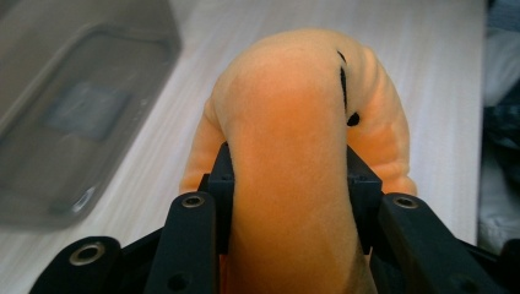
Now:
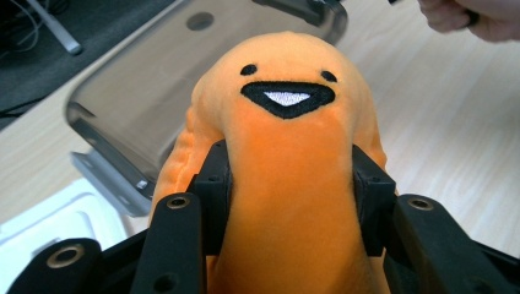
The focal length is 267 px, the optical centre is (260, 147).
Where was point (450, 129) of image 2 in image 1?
[356, 23]
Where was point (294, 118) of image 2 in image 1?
moved
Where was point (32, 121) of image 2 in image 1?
out of view
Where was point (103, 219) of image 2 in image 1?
out of view
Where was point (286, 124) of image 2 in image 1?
moved
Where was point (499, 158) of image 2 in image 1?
[419, 39]
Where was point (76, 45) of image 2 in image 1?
out of view
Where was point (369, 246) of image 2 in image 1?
on the gripper
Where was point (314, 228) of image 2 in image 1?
moved
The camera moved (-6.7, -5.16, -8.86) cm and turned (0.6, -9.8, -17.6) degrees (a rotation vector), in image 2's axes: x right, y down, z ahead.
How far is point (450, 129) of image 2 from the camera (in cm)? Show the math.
In image 1: (356, 23)
Lens distortion: small
Corrected for the turn = (356, 23) rotated by (-0.6, 9.8, 17.6) degrees = (447, 60)
Disparity in y = 60 - 129 = -69 px
Pixels from centre = 60 - 147 = -87 px
Depth = (focal length * move down - pixels from centre * move ahead) / disparity = (267 * (-5.16) - (-87) * (-8.86)) / (-69) = (-1377.72 - 770.82) / (-69) = -2148.54 / (-69) = 31.1 cm
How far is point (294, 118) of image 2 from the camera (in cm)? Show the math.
In image 1: it moved, so can't triangulate
Depth by eye ≈ 8.9 cm
